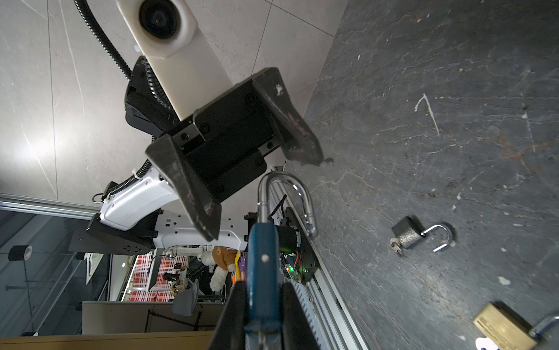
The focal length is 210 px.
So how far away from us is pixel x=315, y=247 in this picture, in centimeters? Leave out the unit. 49.0
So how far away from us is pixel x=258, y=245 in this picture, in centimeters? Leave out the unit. 8.6
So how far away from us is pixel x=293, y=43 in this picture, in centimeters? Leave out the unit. 63.9
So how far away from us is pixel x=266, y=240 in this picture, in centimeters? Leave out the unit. 8.8
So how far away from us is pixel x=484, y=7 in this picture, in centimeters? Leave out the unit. 27.9
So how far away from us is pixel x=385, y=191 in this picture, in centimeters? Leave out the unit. 35.7
